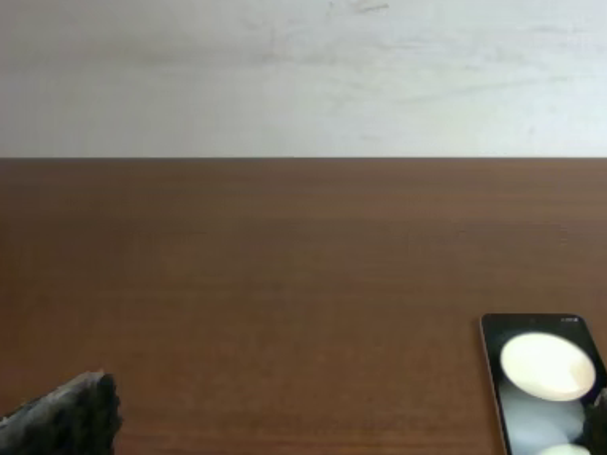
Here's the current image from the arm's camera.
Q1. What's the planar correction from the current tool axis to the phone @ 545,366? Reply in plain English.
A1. The alignment correction needed for the phone @ 545,366 in the gripper frame is 11.5cm to the right and 15.0cm down.

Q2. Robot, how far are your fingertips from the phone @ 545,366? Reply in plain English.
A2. The straight-line distance between the gripper tips and the phone @ 545,366 is 26.2cm.

